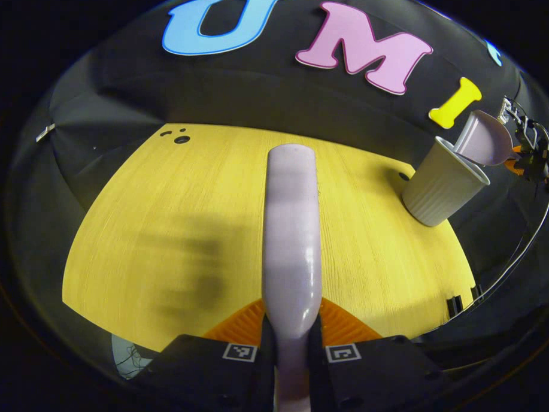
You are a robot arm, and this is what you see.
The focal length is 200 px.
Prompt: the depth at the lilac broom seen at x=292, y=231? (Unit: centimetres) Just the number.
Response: 11.7

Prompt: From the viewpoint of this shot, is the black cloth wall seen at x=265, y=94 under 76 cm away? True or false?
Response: True.

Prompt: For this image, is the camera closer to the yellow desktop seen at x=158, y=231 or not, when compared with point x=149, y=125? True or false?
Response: True.

